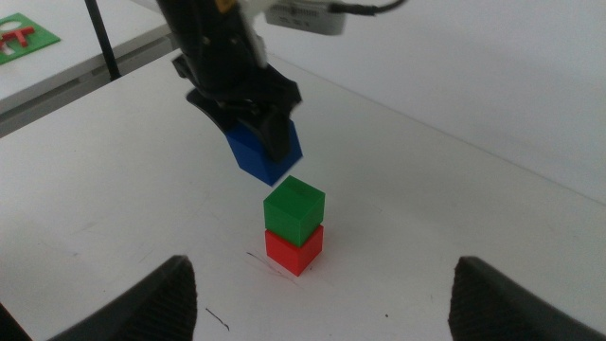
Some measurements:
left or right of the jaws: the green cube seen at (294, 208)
left
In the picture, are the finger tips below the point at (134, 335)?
no
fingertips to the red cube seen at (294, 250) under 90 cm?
yes
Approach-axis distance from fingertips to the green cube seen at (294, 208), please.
30.7 cm
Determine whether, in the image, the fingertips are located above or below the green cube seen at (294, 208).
below
